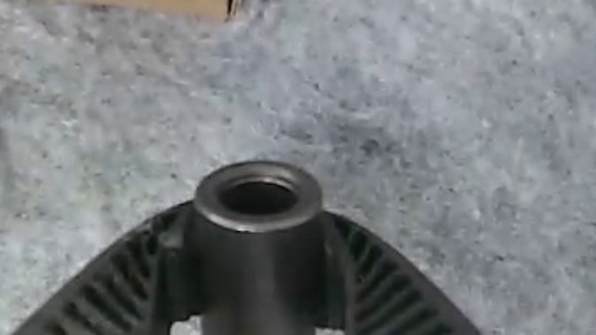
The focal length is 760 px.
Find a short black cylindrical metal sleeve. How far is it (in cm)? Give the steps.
Pixel: (255, 233)
Endpoints: (201, 287), (324, 287)
Size in the image = 324 - 201 = 123 px
Actual size ≈ 1.9 cm
Depth = focal length · actual size / size in the image = 760 · 1.9 / 123 = 11.7 cm
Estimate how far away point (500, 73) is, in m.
0.16
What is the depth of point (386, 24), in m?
0.16
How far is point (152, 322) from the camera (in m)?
0.10
